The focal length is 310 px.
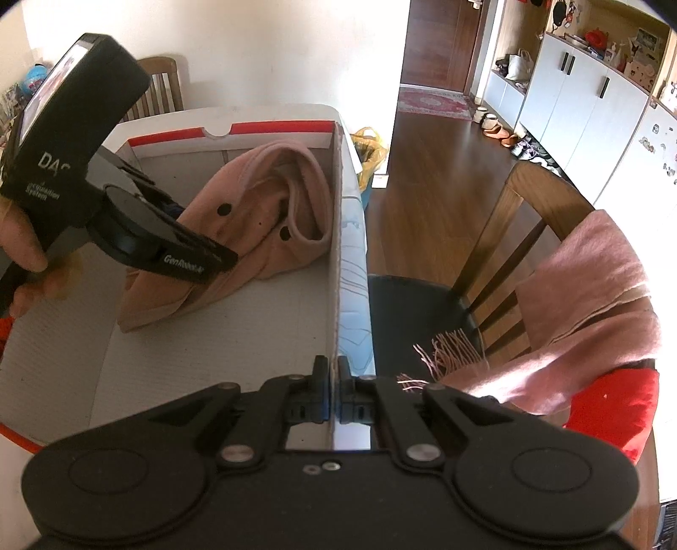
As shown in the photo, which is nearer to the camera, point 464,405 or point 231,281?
point 464,405

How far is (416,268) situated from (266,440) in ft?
4.071

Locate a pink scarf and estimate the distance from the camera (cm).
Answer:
(593,296), 29.6 cm

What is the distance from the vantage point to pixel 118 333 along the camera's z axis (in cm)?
22.9

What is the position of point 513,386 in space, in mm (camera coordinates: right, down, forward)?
(275, 144, 403)

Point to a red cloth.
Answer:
(609, 406)

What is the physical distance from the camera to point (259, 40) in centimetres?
87.7

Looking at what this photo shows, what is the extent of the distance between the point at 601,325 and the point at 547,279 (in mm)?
127

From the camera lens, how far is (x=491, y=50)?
185.1cm

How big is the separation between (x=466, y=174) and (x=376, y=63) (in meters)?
0.935

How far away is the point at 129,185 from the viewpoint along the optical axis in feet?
0.503

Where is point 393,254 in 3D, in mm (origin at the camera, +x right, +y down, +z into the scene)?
(258, -146, 1277)

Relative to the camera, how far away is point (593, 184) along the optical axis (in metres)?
1.241

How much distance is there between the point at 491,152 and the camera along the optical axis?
1842mm

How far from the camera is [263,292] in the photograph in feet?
0.886

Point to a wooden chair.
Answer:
(521, 237)

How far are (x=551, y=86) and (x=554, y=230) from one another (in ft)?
6.311

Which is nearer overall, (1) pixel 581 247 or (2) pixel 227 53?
(1) pixel 581 247

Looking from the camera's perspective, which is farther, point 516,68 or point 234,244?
point 516,68

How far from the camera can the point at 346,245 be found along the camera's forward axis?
0.511 feet

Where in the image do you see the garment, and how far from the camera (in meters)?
(262, 220), 0.248 meters
